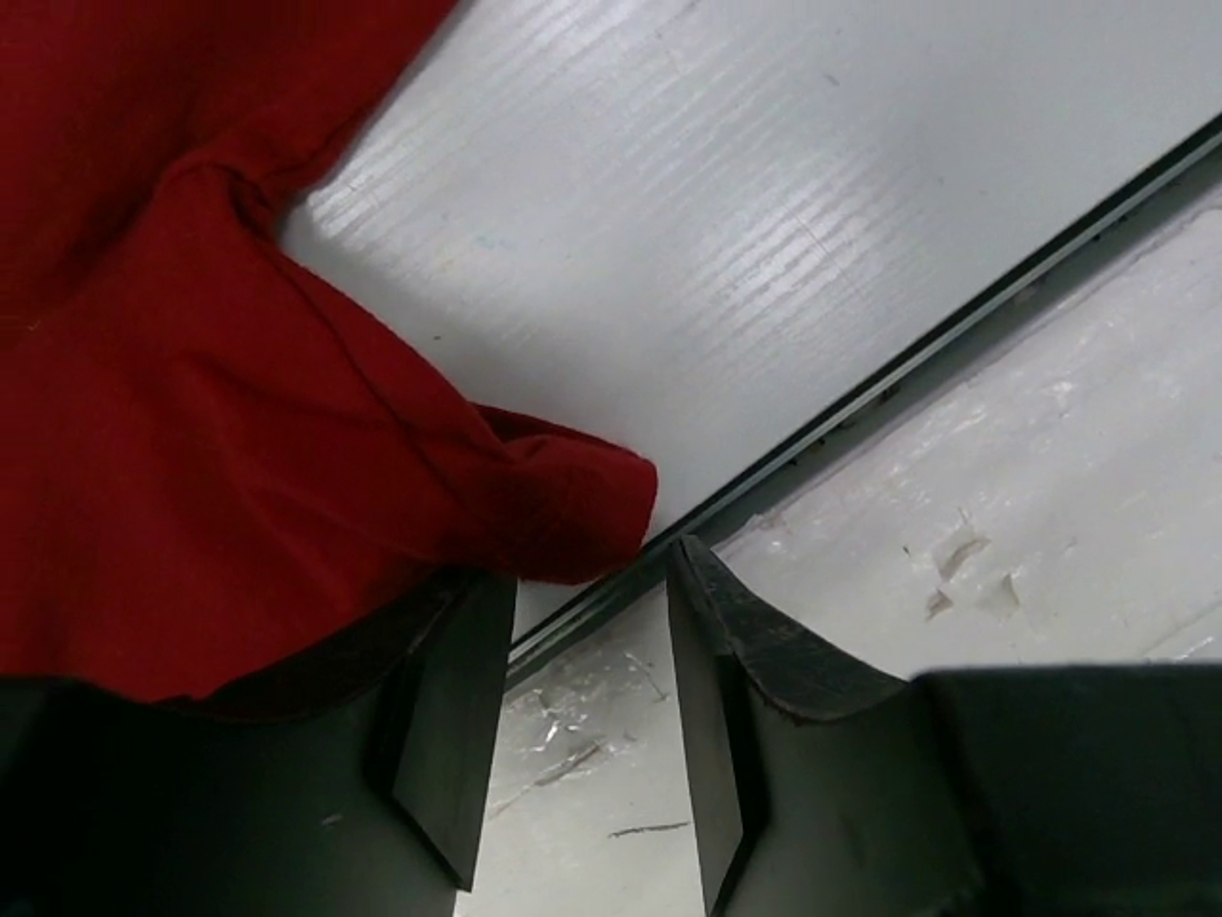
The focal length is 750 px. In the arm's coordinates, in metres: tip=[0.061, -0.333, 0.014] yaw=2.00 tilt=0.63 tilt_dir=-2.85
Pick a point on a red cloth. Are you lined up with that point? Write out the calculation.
Red cloth: at (239, 467)
Going straight down, the gripper lands at: (587, 550)
Gap right in the image ≈ -0.059 m
Gap up in the image ≈ 0.023 m
Image right, in the arm's axes = (cos(yaw), sin(yaw)) = (cos(2.00), sin(2.00)) = (-0.416, 0.909)
Image up, in the arm's axes = (-sin(yaw), cos(yaw)) = (-0.909, -0.416)
Move = gap right × image right + gap up × image up = -0.059 × (-0.416, 0.909) + 0.023 × (-0.909, -0.416) = (0.004, -0.063) m
Goal = tip + move = (0.061, -0.333) + (0.004, -0.063) = (0.065, -0.396) m
Distance to move = √(0.004² + (-0.063)²) = 0.063 m
Lined up (within 0.02 m)? 0.063 ≥ 0.02, so no
